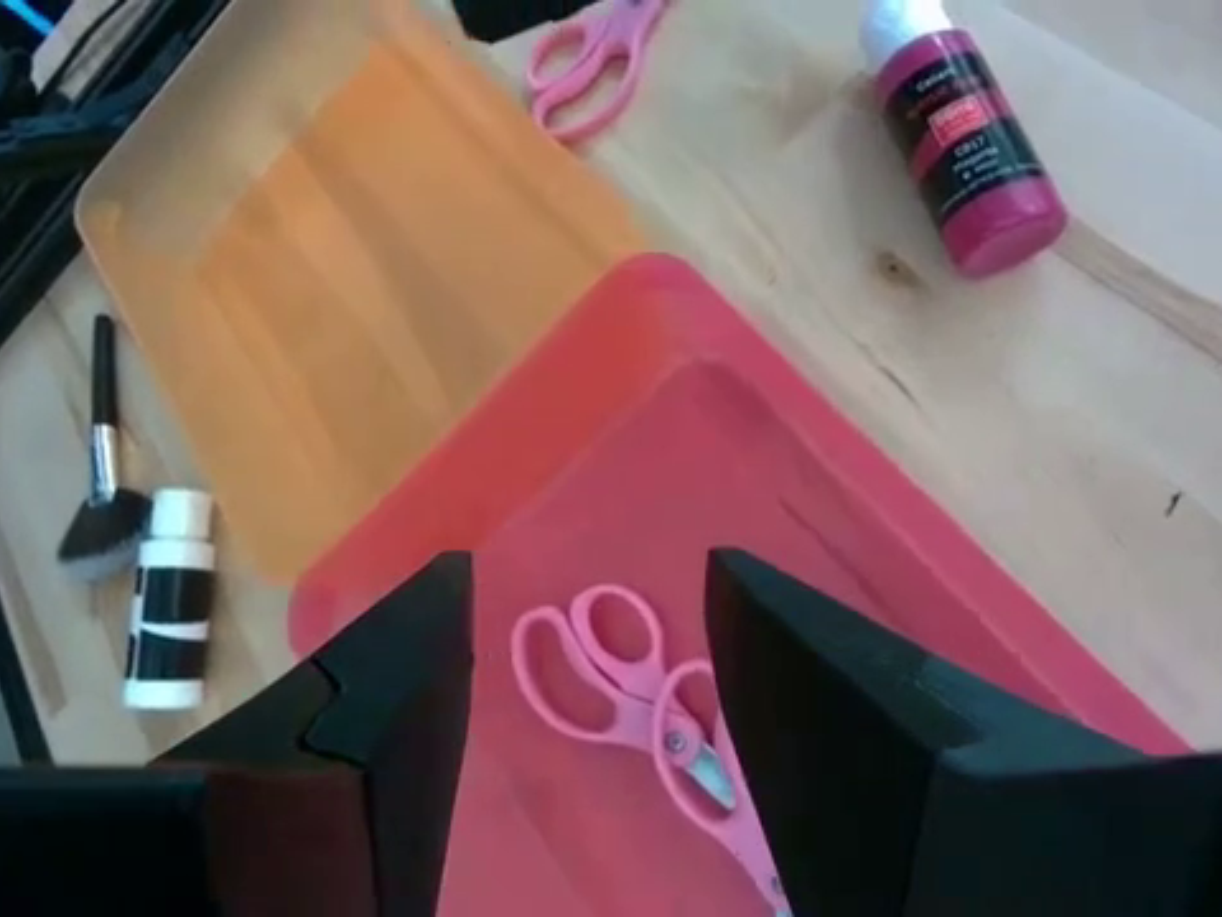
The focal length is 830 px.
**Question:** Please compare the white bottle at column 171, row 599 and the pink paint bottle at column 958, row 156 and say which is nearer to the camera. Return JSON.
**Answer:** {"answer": "pink paint bottle"}

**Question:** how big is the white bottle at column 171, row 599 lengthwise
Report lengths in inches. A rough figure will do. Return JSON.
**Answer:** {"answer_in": 4}

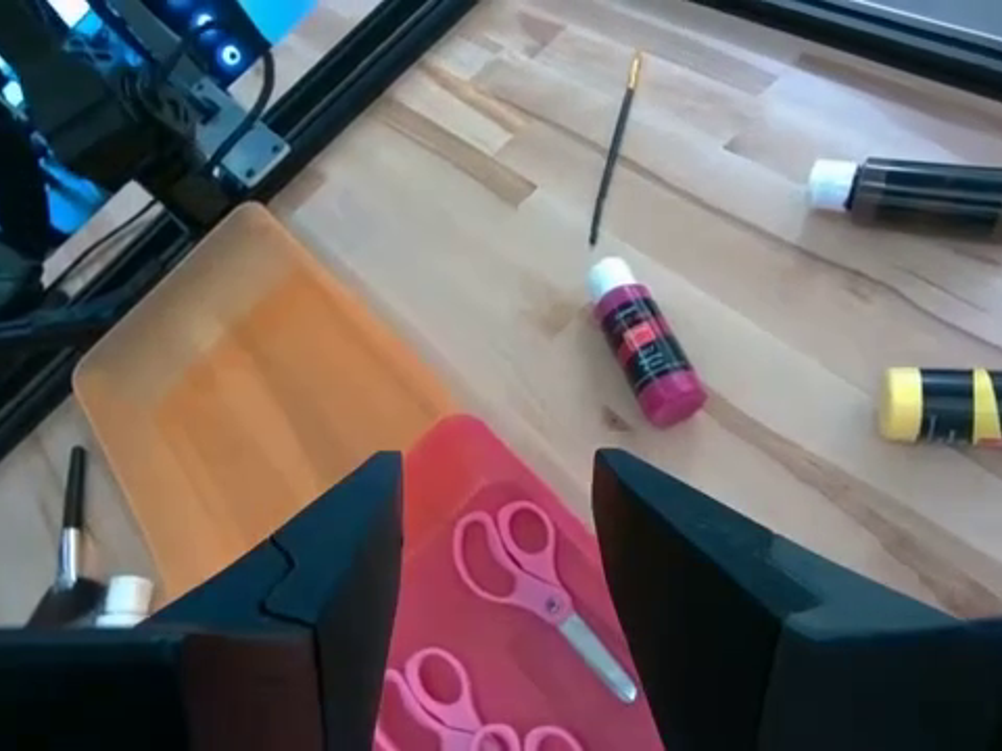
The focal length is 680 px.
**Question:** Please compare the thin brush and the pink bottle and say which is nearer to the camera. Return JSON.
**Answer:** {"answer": "pink bottle"}

